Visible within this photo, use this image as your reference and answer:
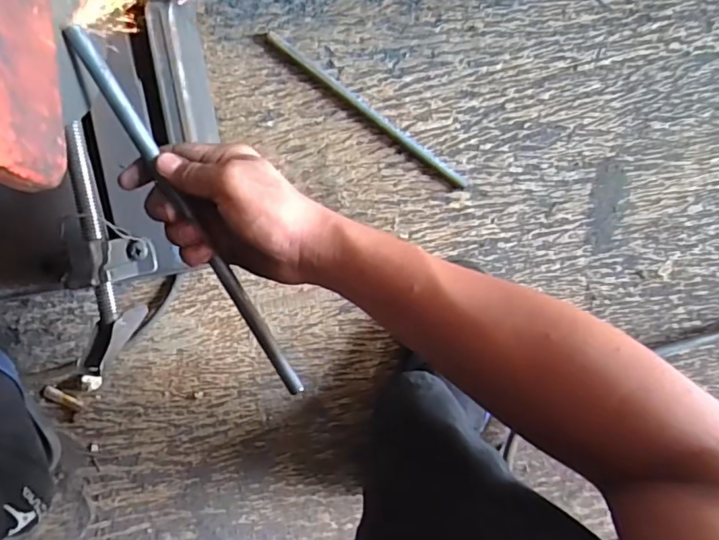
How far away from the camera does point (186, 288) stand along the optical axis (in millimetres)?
531

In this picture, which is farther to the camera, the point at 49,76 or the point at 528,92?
the point at 528,92

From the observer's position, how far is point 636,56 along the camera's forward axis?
54.9 cm

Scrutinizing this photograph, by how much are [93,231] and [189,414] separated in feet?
0.748

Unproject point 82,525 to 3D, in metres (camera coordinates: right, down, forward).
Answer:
(-0.294, 0.271, 0.546)

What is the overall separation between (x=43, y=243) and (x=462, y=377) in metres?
0.382

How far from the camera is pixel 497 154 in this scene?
549mm

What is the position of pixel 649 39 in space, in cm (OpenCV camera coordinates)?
(30.9, -24.5, 54.8)

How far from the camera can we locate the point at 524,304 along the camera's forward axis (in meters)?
0.267

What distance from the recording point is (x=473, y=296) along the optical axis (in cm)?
27.3

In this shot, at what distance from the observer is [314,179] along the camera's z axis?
53.4 centimetres

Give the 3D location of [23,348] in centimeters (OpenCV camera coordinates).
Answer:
(-34.1, 7.9, 52.2)

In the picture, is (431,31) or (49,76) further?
(431,31)

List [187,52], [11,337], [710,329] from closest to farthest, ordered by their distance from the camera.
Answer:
1. [187,52]
2. [11,337]
3. [710,329]

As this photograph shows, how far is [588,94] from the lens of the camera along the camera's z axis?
549mm

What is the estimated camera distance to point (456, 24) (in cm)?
53.1

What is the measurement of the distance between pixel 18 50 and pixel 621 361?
0.954ft

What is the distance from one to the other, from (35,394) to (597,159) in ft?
2.098

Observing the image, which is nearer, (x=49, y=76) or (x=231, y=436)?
(x=49, y=76)

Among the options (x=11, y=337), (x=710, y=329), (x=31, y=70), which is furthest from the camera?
(x=710, y=329)

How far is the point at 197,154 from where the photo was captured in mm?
327

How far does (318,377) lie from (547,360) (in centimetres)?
34.4

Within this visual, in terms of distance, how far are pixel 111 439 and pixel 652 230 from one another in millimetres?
626
